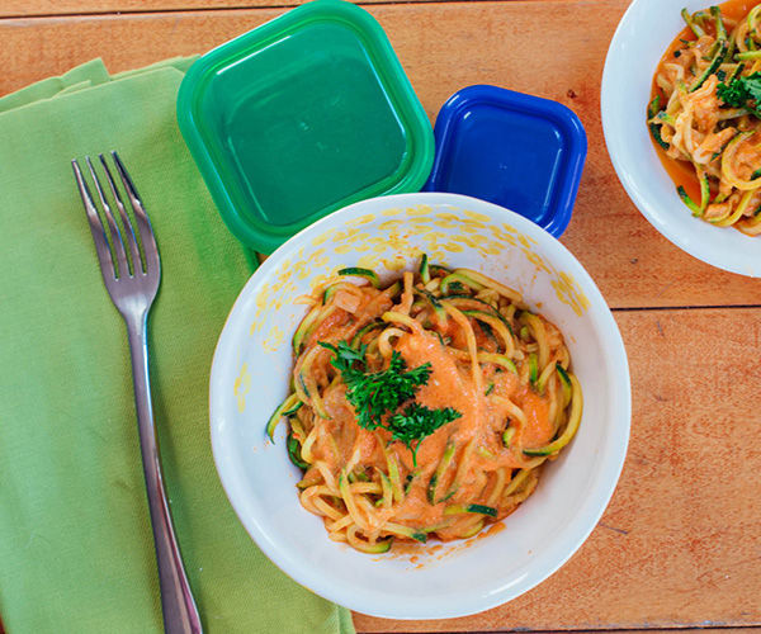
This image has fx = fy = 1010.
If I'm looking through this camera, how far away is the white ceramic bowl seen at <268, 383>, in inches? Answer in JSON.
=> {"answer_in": 15.7}
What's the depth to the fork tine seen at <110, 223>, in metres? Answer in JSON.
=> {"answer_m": 0.439}
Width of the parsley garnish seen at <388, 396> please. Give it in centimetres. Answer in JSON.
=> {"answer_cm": 3.3}
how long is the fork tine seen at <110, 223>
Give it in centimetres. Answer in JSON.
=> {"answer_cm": 5.5}
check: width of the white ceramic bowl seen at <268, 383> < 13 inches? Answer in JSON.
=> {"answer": true}
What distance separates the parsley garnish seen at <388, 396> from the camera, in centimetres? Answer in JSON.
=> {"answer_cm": 37.2}
